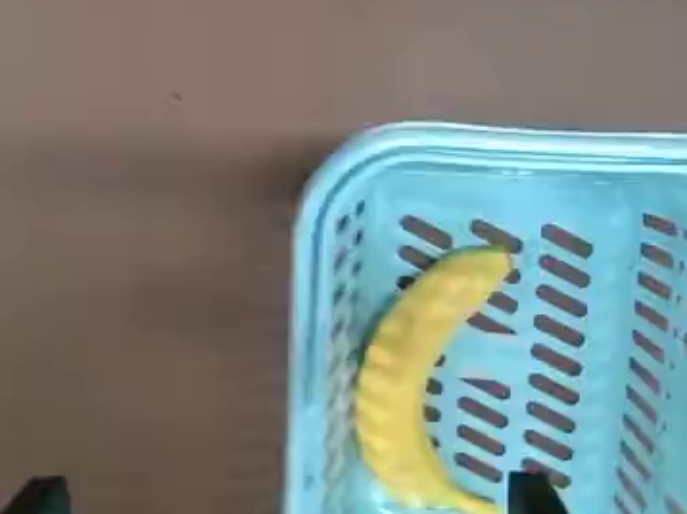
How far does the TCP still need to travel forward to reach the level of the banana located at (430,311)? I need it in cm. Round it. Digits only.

27

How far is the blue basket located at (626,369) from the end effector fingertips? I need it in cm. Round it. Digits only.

31

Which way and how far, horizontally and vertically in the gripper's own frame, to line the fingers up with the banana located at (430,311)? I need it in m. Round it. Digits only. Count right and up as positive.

[0.06, -0.03]

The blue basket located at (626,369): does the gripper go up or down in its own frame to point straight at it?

down

